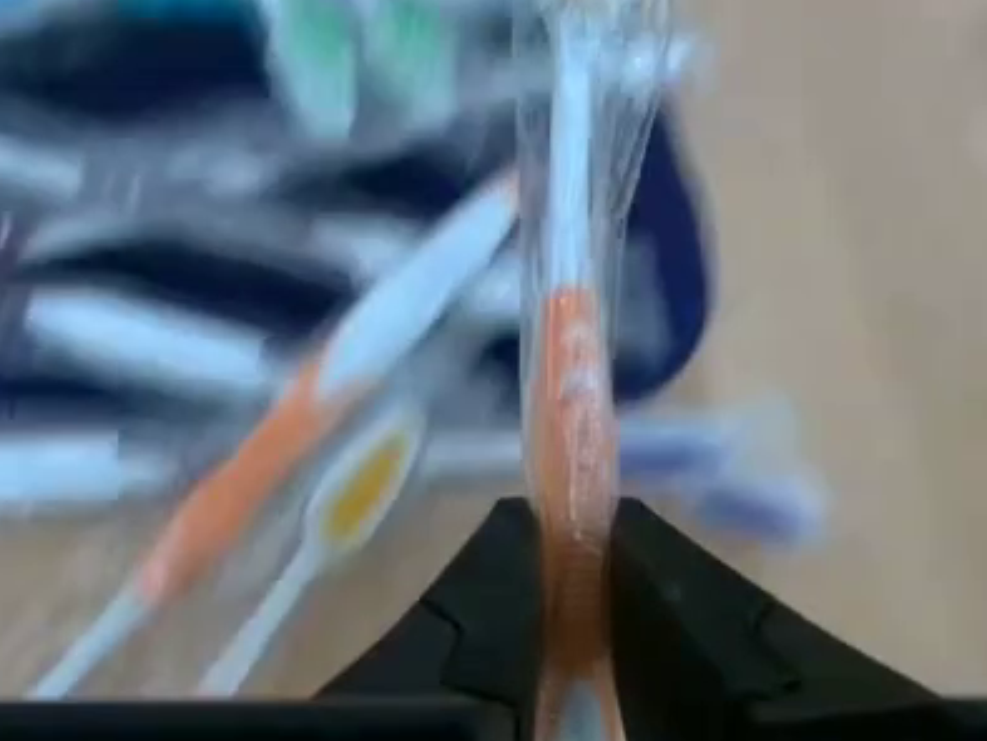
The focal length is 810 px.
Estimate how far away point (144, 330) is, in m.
0.171
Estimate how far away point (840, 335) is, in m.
0.204
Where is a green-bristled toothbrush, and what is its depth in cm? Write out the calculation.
Pixel: (310, 36)
Edges: (267, 45), (349, 21)
Apparent size = √((349 − 267)² + (45 − 21)²) = 85 px
Actual size ≈ 2.1 cm
Distance = focal length × actual size / apparent size = 810 × 2.1 / 85 = 20.0 cm
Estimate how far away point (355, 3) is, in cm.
20.1
